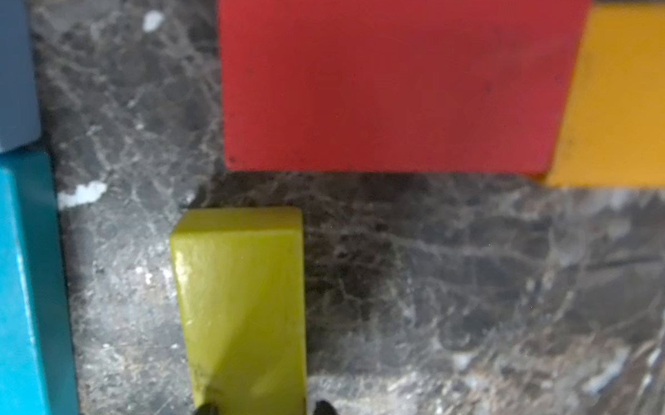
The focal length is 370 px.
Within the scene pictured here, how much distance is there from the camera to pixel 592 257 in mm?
104

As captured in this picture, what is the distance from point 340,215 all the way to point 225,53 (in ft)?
0.15

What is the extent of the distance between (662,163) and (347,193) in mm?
58

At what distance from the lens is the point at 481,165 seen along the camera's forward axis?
0.257ft

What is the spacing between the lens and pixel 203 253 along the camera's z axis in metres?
0.07

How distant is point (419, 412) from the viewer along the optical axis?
117 millimetres

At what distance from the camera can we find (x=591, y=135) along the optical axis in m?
0.08

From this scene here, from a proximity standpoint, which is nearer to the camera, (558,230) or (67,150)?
(67,150)

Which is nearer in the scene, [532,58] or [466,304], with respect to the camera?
[532,58]

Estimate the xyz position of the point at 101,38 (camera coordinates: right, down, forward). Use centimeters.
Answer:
(-5.0, -3.4, 7.2)

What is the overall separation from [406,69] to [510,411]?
99 millimetres

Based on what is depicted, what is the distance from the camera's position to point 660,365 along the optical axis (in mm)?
117

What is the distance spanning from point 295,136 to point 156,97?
0.03 m

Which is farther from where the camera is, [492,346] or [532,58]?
[492,346]

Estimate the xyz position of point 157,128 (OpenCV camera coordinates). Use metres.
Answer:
(-0.040, -0.017, 0.080)

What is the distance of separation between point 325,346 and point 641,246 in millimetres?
79

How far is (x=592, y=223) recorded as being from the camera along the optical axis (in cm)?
10.1

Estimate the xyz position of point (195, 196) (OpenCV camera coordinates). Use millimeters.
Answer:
(-34, -3, 87)

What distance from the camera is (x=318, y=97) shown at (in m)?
0.07

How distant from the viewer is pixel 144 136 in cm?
8.1

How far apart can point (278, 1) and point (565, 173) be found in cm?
6.2
